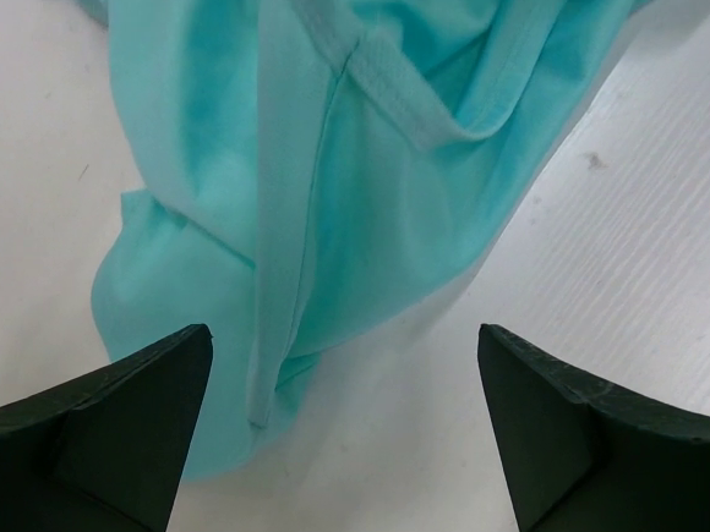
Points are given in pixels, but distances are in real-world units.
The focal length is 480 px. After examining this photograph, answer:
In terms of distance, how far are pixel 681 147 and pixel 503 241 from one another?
0.254 feet

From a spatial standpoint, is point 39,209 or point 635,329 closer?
point 635,329

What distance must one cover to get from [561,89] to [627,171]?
43mm

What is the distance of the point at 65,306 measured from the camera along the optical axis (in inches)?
11.10

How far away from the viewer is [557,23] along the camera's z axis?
200mm

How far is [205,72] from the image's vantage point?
22.4cm

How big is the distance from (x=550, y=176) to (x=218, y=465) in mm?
202

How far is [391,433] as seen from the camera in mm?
210

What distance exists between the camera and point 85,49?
0.308m

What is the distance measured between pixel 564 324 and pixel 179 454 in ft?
0.497

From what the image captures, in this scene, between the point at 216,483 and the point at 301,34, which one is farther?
the point at 216,483

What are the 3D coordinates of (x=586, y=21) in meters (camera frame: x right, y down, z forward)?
(0.093, -0.098, 0.192)

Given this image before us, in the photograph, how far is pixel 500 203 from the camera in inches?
7.96

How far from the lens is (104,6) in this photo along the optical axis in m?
0.274

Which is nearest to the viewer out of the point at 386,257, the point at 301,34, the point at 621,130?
the point at 301,34

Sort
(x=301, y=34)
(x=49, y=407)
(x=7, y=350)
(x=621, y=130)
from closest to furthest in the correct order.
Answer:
1. (x=49, y=407)
2. (x=301, y=34)
3. (x=621, y=130)
4. (x=7, y=350)

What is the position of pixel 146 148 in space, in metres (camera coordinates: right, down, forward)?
(-0.097, -0.055, 0.224)

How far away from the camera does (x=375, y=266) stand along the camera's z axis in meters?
0.173

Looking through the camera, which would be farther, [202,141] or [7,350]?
[7,350]

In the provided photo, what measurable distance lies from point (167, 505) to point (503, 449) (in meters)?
0.086

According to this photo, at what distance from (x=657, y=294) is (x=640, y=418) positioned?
13.5 centimetres

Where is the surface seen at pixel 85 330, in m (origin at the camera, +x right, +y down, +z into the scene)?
(-0.156, 0.037, 0.275)

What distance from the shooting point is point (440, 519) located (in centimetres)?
19.8
